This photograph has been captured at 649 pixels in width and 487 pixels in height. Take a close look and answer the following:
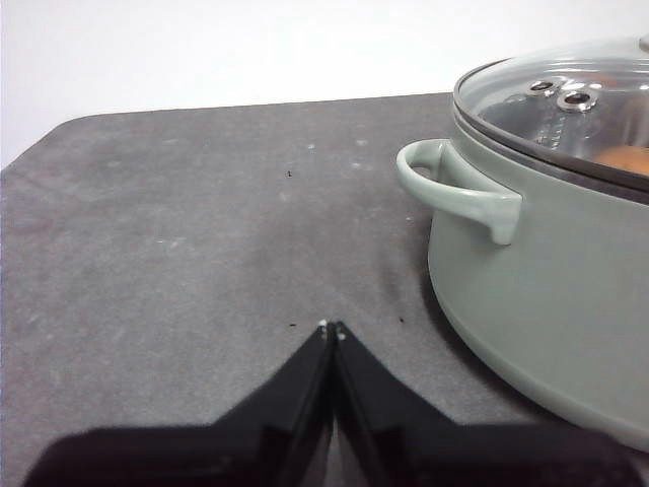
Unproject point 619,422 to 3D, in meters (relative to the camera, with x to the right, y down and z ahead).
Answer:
(0.120, 0.075, 0.193)

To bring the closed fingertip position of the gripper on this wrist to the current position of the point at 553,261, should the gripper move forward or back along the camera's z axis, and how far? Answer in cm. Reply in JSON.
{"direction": "forward", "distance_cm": 5.8}

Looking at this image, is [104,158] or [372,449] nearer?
[372,449]

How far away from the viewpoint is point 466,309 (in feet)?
0.805

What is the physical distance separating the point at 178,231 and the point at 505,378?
0.978 ft

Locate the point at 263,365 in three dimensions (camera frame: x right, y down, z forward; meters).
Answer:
(-0.042, 0.074, 0.279)

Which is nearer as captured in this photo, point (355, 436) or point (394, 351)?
point (355, 436)

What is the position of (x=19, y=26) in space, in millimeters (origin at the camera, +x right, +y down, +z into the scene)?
(-448, -312, 657)

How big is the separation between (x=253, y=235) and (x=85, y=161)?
0.292 metres

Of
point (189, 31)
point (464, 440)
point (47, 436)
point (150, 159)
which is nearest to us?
point (464, 440)

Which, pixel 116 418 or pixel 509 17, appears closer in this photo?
pixel 116 418

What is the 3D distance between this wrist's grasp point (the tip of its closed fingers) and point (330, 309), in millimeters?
187

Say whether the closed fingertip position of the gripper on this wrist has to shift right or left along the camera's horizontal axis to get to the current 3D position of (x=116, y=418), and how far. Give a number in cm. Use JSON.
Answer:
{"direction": "left", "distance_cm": 11.7}

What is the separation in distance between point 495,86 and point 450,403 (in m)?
0.191

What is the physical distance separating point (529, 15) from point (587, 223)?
666 millimetres

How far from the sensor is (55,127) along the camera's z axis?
0.735 m

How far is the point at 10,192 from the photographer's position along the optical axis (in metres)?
0.495

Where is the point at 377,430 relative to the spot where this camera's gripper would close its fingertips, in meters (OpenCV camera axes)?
(0.007, 0.003, -0.060)

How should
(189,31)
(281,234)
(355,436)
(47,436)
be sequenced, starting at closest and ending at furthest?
(355,436) → (47,436) → (281,234) → (189,31)

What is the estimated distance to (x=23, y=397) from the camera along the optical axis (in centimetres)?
26.5

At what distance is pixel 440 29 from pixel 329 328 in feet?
2.295

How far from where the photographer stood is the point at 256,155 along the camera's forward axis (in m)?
0.561

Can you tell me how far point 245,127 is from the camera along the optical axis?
64.7 centimetres

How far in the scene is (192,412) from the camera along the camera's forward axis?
253mm

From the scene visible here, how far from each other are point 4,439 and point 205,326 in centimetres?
12.1

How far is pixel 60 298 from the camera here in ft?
1.112

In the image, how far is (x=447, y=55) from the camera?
728mm
